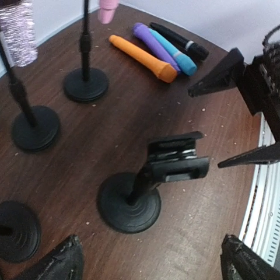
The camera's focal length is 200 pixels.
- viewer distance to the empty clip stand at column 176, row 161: 15.9 centimeters.
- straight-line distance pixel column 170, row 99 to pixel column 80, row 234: 36.4 centimeters.
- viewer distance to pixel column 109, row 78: 48.1 centimeters.
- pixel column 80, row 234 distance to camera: 30.4 centimeters.
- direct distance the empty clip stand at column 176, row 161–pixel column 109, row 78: 38.3 centimeters.
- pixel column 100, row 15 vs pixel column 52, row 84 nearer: Pixel column 100, row 15.
